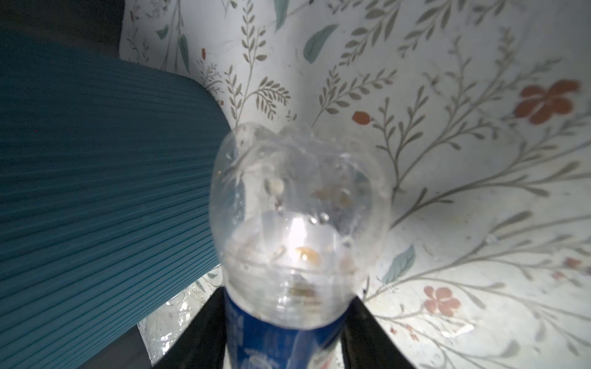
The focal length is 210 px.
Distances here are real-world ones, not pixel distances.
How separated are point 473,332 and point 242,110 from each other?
0.184m

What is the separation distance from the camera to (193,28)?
0.183 meters

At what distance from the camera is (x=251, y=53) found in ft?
0.488

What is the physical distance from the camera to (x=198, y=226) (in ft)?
0.506

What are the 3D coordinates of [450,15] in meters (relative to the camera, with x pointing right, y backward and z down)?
(0.067, -0.083, -0.062)

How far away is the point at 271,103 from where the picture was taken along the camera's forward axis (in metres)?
0.146

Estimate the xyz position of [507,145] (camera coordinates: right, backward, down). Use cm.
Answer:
(8.7, -8.1, -1.3)

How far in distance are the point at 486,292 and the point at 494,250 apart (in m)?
0.019

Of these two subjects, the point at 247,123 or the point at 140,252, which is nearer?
the point at 140,252

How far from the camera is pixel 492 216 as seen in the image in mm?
87

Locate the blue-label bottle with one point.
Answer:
(297, 204)

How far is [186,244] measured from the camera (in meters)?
0.150

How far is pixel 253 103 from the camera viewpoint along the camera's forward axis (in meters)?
0.156

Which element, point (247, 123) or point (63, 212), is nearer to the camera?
point (63, 212)

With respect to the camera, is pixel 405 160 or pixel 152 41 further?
pixel 152 41

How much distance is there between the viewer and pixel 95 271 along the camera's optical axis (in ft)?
0.347

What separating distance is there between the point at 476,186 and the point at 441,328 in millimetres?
71

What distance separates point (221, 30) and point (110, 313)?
0.195 meters
